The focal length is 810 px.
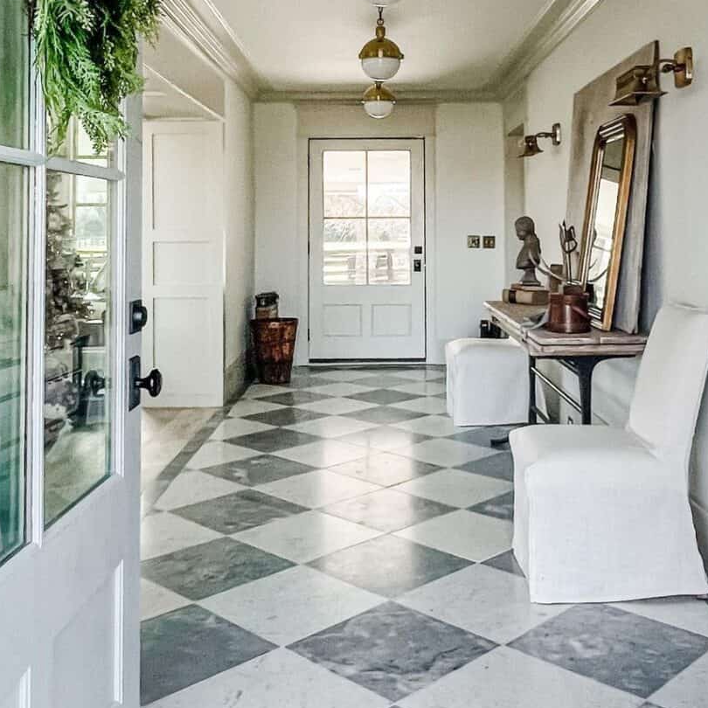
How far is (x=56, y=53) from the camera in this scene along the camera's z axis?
111 centimetres

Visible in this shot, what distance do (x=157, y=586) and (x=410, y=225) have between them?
5.53 m

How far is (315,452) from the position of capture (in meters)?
4.62

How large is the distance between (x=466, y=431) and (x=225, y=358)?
1961 millimetres

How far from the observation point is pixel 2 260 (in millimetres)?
1118

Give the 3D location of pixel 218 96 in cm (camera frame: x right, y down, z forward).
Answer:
(-99, -188, 584)

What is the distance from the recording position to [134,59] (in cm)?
128

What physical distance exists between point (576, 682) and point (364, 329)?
5.85 metres

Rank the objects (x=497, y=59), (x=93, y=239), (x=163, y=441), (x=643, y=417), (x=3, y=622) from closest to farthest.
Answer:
(x=3, y=622) → (x=93, y=239) → (x=643, y=417) → (x=163, y=441) → (x=497, y=59)

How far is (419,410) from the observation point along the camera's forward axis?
582 cm

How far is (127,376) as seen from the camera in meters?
1.58

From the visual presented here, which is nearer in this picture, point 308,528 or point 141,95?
point 141,95

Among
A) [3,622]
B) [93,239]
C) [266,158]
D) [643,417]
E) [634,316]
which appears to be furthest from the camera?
[266,158]

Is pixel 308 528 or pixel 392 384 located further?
pixel 392 384

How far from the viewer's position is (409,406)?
236 inches

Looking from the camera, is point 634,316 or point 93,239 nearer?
point 93,239

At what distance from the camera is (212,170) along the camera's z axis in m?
5.93

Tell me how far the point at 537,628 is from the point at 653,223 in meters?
1.88

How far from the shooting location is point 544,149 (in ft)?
18.6

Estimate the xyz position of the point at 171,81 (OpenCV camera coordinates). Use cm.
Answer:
(-111, -165, 485)

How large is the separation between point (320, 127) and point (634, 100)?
4.64 meters

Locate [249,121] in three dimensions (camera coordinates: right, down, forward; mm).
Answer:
(-945, -2099, 7247)

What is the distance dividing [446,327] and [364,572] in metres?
5.09
